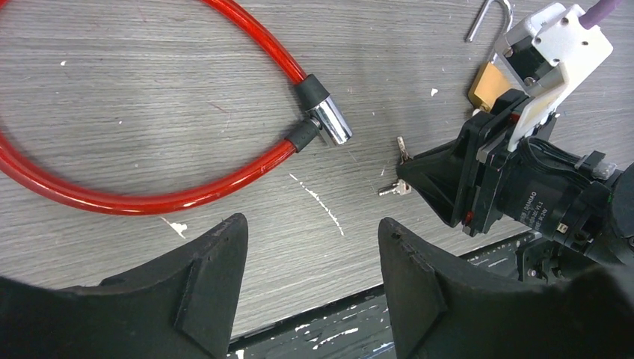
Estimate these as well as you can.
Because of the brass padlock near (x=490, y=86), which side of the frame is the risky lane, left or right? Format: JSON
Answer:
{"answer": "right"}
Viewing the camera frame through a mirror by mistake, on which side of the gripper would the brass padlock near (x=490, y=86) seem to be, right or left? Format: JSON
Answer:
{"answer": "left"}
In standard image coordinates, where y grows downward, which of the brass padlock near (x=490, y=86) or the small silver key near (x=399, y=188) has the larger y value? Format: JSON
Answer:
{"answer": "the small silver key"}
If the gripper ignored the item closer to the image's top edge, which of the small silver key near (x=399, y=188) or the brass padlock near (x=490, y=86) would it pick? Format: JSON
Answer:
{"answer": "the small silver key"}
